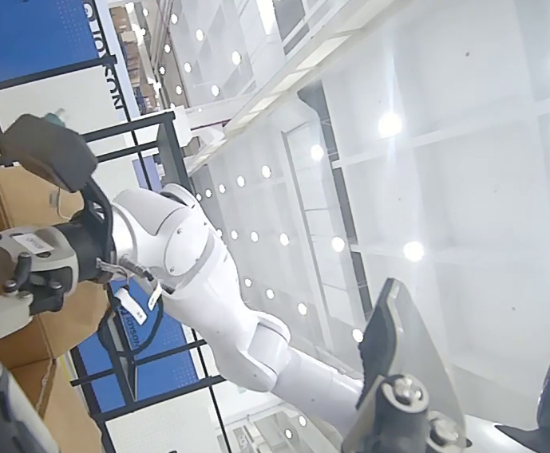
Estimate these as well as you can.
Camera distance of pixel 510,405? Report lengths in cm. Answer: I'd say 494.3 cm.
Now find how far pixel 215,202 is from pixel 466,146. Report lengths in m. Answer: Roughly 5.112 m in a straight line.
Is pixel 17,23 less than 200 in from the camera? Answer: Yes
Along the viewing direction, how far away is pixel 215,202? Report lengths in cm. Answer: The camera is 866.4 cm from pixel 215,202.
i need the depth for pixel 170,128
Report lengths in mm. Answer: Looks like 1035 mm.
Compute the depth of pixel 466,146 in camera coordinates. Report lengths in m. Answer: Depth: 4.971 m.
